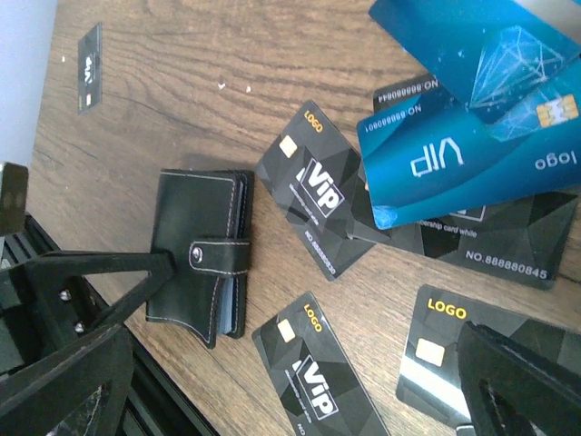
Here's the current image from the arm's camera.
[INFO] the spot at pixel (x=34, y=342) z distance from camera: 0.19 m.
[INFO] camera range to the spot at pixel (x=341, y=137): 0.18 m.
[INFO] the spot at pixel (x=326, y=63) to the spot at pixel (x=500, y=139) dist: 0.10 m.
